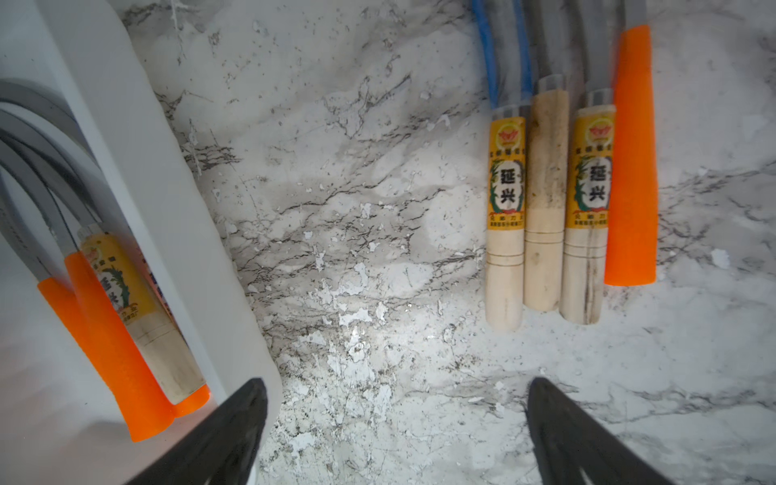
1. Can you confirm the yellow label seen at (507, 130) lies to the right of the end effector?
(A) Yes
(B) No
(A) Yes
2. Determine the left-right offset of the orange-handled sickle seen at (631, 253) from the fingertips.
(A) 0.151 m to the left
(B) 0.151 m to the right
(B) 0.151 m to the right
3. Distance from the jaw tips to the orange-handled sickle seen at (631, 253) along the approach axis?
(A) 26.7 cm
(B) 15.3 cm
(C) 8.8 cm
(C) 8.8 cm
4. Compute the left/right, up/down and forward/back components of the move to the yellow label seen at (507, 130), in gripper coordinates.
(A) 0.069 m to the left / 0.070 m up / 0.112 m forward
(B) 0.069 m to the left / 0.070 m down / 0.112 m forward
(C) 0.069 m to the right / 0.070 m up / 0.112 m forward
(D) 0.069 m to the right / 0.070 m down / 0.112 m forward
(C) 0.069 m to the right / 0.070 m up / 0.112 m forward
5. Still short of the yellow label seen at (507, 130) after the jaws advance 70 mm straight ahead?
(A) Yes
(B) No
(A) Yes
